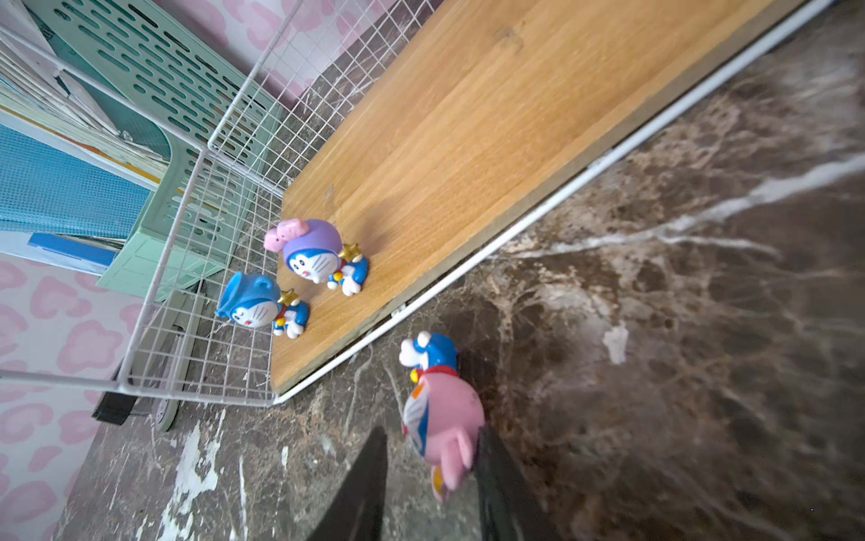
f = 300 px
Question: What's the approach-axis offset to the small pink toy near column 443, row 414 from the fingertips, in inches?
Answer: 0.2 inches.

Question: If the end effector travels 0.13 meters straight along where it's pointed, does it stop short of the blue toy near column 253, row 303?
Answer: No.

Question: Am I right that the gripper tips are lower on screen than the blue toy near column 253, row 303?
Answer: Yes.

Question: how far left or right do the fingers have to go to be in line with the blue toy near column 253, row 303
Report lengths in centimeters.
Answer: Left: 9.8 centimeters.

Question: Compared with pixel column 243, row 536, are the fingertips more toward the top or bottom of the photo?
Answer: Top.

